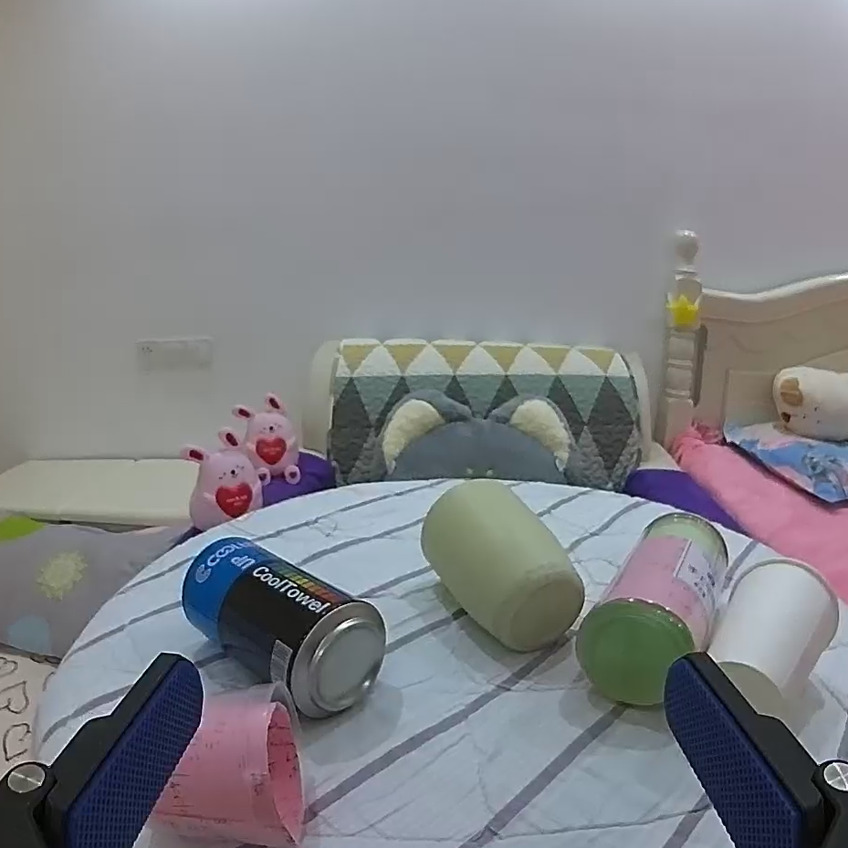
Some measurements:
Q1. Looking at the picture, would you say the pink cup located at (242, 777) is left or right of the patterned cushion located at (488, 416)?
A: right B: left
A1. B

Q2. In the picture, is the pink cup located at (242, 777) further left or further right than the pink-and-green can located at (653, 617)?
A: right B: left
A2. B

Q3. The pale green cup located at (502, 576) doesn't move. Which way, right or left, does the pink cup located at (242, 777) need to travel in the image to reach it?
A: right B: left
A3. A

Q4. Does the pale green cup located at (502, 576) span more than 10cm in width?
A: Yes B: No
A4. B

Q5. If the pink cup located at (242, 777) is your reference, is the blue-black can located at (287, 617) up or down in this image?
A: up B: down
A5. A

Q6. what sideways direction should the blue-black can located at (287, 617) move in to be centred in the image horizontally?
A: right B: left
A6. A

